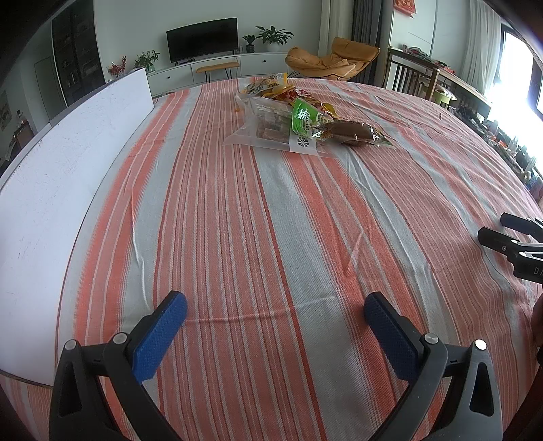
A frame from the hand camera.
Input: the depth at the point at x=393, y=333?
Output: 7.2 cm, roughly.
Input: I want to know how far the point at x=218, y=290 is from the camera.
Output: Looks like 11.4 cm.
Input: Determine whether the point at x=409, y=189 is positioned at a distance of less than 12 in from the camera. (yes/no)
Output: Yes.
